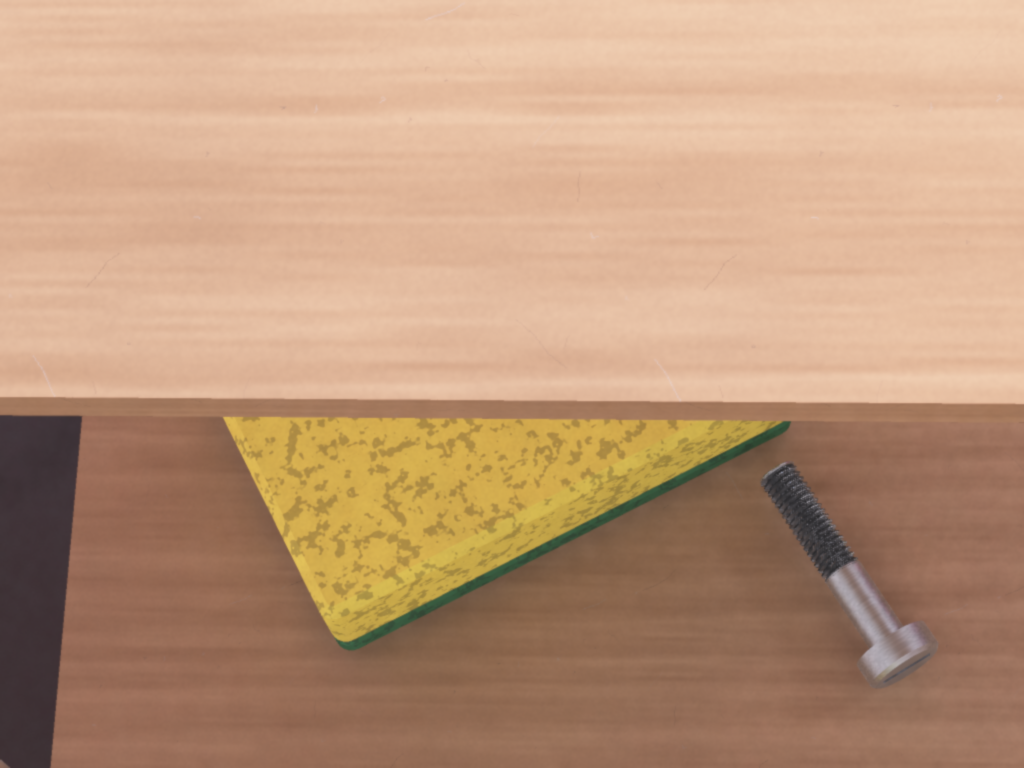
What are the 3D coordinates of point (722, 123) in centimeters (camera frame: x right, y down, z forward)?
(2.4, -2.9, 34.5)

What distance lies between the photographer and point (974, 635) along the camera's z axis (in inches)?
23.08

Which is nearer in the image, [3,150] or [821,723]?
[3,150]

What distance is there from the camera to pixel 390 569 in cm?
57.4

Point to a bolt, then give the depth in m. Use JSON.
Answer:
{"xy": [850, 583], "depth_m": 0.580}

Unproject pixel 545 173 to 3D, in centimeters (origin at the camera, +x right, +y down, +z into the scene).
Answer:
(0.4, -2.4, 34.5)

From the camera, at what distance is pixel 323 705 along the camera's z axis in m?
0.59

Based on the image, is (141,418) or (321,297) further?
(141,418)

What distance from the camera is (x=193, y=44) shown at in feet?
1.16

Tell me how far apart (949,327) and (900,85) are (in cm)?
3.0

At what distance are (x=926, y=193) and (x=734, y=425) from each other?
0.805ft

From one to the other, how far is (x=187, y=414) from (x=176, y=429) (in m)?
0.27

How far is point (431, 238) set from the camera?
1.127ft

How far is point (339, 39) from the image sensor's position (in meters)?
0.35

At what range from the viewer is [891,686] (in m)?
0.58

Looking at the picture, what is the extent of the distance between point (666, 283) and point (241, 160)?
5.1cm

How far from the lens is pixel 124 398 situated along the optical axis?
1.118ft
